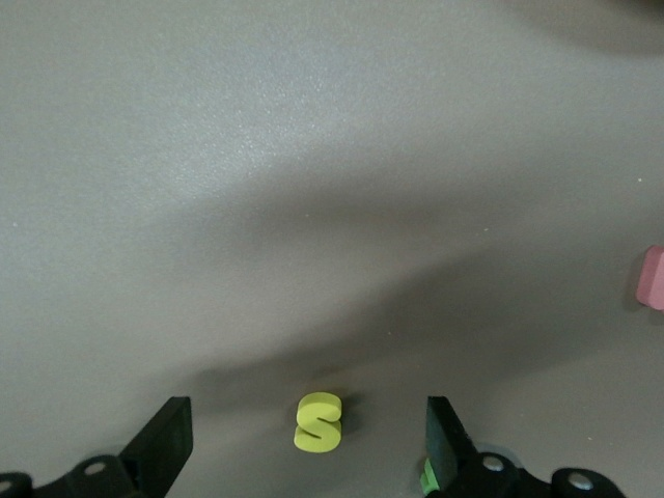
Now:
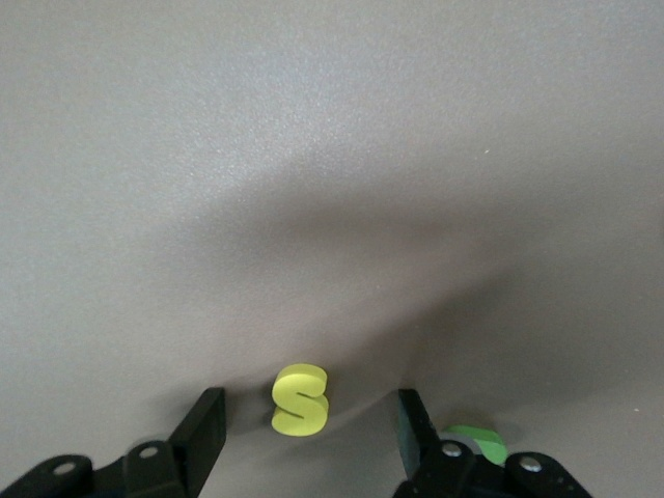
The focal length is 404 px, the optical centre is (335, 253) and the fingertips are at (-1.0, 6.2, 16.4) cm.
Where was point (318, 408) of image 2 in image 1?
[333, 431]
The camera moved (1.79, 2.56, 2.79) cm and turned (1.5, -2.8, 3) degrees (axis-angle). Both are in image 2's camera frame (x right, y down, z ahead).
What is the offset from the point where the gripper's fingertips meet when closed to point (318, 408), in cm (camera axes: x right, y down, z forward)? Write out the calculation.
Match in image 1: (333, 431)
Lens distortion: small
Without the rotation = (333, 431) rotated by (-1.5, 2.8, -3) degrees = (363, 443)
Parallax in x = 363 - 318 = 45 px
Pixels from centre = 363 - 335 = 28 px
Depth = (focal length * move right - pixels from centre * move ahead) / parallax = (404 * 1.79 - 28 * 2.79) / 45 = (723.16 - 78.12) / 45 = 645.04 / 45 = 14.3 cm
Right of the camera = (x - centre x) * depth / focal length = (318 - 335) * 14.3 / 404 = -0.6 cm
Down from the camera = (y - centre y) * depth / focal length = (408 - 253) * 14.3 / 404 = 5.5 cm
Offset = (right, down, depth) - fingertips = (-0.6, 5.5, 14.3) - (-1.0, 6.2, 16.4) = (0.4, -0.7, -2.1) cm
Between the fingers? yes
